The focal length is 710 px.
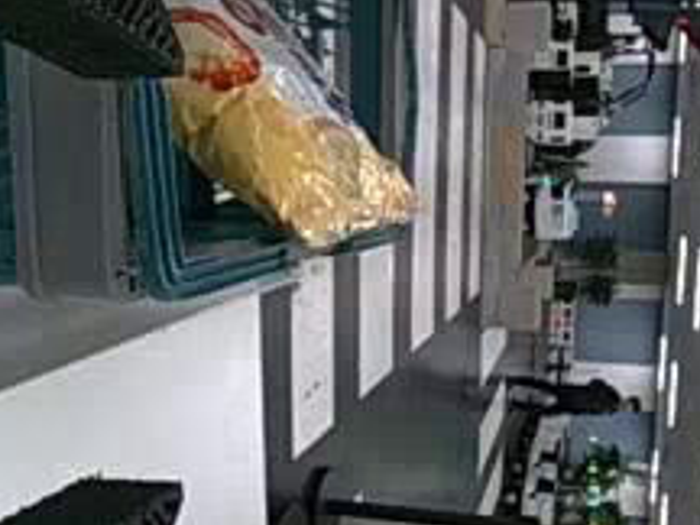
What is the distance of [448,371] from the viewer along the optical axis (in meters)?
5.227

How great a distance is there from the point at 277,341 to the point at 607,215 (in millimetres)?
10959

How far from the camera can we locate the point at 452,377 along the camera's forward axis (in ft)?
17.792

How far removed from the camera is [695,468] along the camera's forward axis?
9.082 meters

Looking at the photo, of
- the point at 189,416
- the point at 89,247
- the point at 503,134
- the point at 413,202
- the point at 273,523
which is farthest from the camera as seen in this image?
the point at 503,134

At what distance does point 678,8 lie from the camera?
18.782ft

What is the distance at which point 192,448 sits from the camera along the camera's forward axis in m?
0.544

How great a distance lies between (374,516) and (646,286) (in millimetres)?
10405

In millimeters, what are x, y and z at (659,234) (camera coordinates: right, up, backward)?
(5470, 491, -11826)

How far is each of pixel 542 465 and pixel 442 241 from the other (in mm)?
5941

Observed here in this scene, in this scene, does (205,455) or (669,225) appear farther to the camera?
(669,225)

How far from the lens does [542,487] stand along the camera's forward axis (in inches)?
361.76

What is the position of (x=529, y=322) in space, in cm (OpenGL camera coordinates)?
(173.6, -57.8, -658.4)

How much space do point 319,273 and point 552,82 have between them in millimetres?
6890

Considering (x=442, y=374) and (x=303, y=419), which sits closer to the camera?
(x=303, y=419)

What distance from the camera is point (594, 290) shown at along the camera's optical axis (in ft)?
39.852

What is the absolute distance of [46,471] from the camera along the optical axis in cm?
40.6

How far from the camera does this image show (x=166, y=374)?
1.675ft

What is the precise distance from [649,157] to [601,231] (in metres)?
1.585

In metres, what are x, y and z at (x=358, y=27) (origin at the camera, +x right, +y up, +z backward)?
(0.007, 0.157, -0.476)

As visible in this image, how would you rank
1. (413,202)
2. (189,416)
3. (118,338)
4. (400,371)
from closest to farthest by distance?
(118,338), (413,202), (189,416), (400,371)

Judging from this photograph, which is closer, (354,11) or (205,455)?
(354,11)

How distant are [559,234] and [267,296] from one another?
24.902 ft
